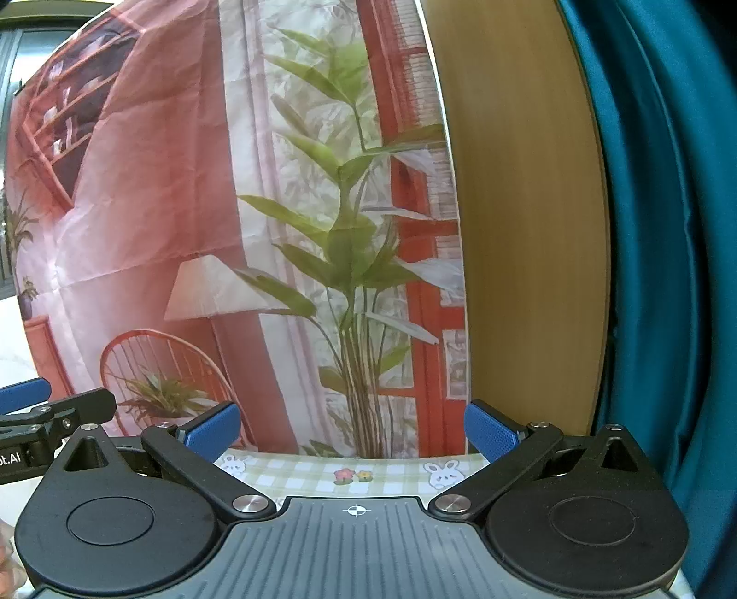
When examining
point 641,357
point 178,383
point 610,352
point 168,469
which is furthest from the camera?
point 178,383

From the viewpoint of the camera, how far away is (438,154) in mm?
550

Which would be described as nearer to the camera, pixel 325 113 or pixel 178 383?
pixel 325 113

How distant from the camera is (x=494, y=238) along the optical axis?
1.962 ft

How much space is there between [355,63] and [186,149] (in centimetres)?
37.1

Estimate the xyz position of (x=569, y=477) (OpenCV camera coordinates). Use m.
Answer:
(0.046, 0.033, 0.057)

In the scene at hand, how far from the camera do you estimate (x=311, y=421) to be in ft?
2.513

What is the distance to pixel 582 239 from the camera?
552mm

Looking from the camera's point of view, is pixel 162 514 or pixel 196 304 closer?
pixel 162 514

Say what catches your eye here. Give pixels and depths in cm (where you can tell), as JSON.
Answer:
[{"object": "teal curtain", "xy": [668, 277]}, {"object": "wooden panel", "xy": [529, 220], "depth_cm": 57.5}, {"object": "checked tablecloth", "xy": [386, 474], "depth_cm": 66.6}]

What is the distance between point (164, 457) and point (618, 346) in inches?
30.14

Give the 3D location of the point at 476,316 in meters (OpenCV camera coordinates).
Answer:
(0.242, -0.011, 0.639)

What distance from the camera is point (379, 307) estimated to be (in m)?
0.646

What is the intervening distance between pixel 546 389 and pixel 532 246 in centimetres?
30.6

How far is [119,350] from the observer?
2.396 feet

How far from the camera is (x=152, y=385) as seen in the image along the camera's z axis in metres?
0.767

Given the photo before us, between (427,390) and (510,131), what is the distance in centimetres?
55.1

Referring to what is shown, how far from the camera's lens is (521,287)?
1.998 ft
